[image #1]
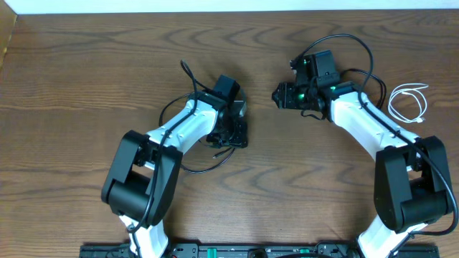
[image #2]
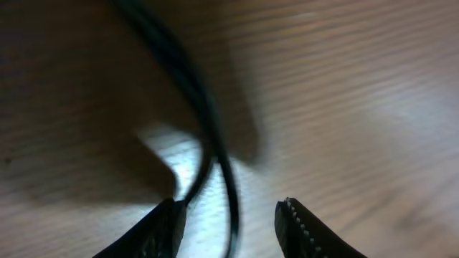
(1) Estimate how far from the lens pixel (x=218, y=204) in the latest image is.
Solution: approx. 11.4cm
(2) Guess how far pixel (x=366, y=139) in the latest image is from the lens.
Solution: approx. 13.2cm
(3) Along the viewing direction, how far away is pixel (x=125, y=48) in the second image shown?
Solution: approx. 7.3cm
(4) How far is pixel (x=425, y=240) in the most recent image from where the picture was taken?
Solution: approx. 22.7cm
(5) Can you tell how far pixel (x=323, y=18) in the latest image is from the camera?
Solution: approx. 9.2cm
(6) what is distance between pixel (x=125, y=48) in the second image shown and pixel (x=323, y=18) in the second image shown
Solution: approx. 7.5cm
